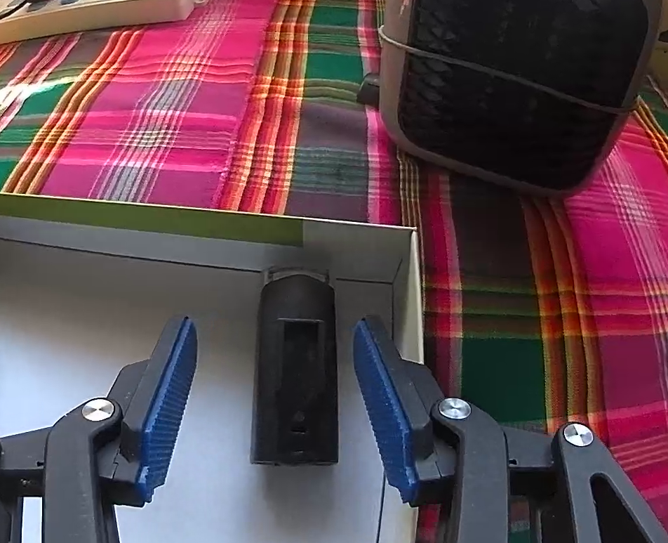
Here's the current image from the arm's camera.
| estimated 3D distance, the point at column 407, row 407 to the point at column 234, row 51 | 0.256 m |
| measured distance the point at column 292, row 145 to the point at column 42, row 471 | 0.181 m |
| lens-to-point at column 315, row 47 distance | 0.263 m |
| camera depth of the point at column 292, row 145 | 0.208 m |
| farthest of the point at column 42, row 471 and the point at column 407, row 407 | The point at column 407, row 407 |
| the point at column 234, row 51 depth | 0.256 m |
